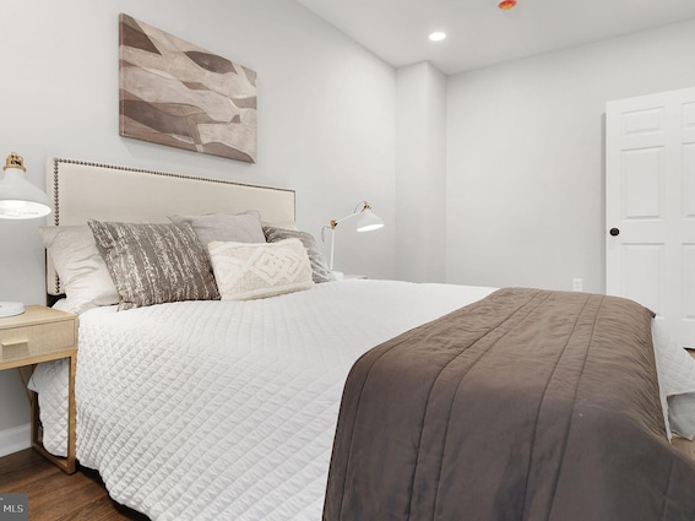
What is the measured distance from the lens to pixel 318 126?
339cm

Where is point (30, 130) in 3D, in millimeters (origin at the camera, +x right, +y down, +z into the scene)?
(-1339, -547, 1798)

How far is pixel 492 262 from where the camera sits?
4.40m

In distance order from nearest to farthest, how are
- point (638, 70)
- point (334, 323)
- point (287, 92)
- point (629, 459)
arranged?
1. point (629, 459)
2. point (334, 323)
3. point (287, 92)
4. point (638, 70)

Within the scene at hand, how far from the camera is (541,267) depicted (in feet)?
13.6

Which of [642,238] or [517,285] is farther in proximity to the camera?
[517,285]

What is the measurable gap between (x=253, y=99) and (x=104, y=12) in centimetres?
92

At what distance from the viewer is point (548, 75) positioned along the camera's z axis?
13.3 ft

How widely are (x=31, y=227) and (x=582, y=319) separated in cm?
214

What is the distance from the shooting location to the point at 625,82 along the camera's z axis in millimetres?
3726

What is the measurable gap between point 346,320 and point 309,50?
8.64ft

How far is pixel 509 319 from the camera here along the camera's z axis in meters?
1.33

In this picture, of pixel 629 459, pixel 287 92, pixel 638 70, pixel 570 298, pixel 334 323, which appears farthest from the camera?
pixel 638 70

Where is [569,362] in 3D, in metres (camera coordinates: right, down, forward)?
(0.43, 0.20, 0.86)

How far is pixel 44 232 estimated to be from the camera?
5.65 feet

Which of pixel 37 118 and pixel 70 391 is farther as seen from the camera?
pixel 37 118

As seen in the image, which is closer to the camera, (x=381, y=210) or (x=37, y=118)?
(x=37, y=118)

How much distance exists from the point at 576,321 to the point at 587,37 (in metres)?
3.49

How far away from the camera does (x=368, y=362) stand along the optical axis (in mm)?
857

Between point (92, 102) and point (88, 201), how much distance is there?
0.48 meters

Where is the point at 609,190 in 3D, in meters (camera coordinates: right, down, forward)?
(2.16, -0.58, 3.65)

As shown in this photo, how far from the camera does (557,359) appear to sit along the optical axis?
871mm

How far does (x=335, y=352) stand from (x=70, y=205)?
1515 millimetres
